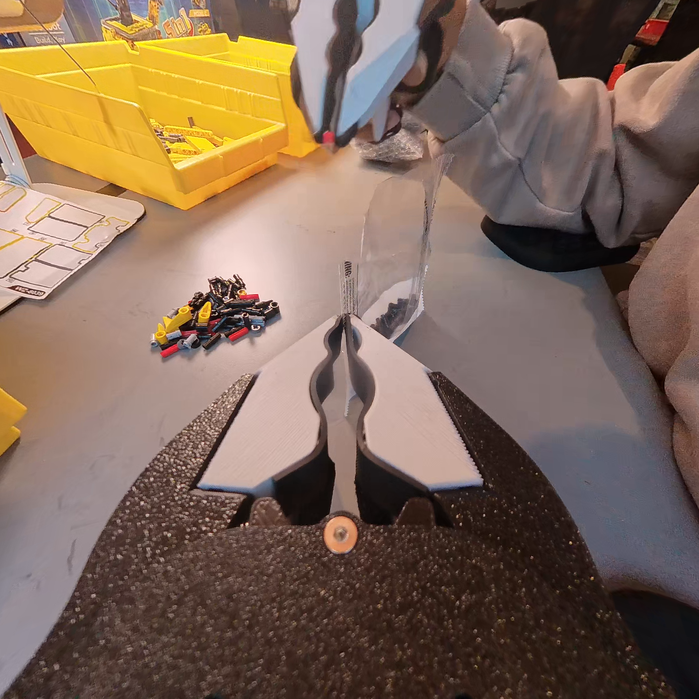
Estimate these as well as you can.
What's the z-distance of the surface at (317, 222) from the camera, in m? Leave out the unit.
0.359
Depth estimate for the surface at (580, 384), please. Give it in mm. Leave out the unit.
235
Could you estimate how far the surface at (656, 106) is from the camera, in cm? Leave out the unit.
27.1
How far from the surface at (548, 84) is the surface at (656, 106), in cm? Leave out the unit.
10.4
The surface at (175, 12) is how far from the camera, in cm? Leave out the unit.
48.5
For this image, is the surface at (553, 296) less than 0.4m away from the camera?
Yes.
